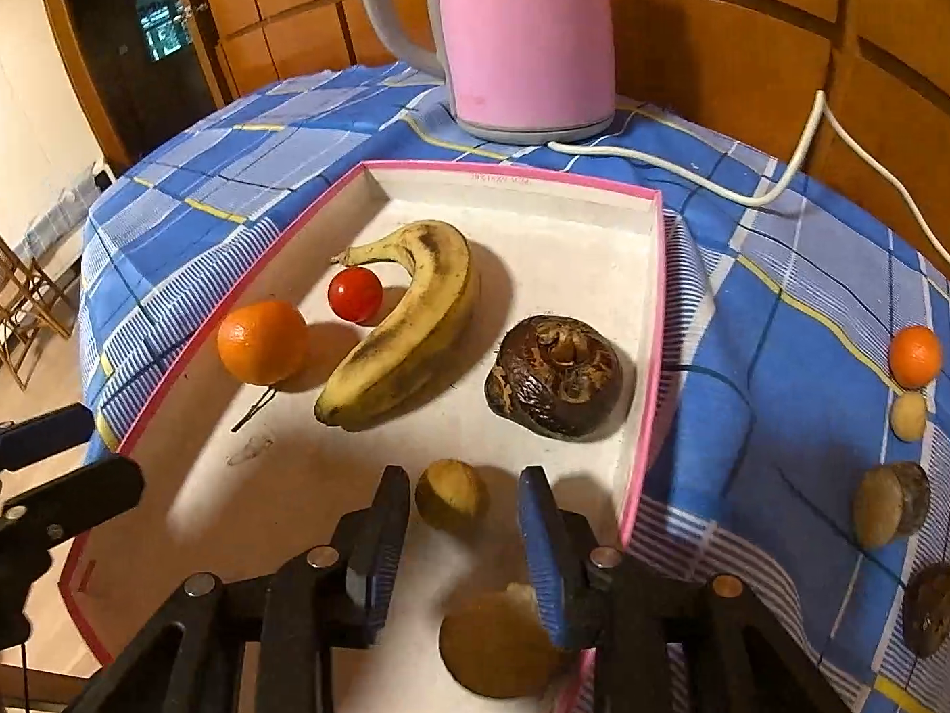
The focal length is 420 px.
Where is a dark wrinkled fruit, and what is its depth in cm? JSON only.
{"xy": [556, 375], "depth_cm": 13.5}
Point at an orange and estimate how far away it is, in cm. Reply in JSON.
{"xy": [259, 338], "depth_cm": 15.1}
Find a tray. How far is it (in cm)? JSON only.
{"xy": [229, 507], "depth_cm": 14.4}
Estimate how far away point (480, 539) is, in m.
0.129
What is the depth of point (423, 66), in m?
0.279
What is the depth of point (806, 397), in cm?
14.6
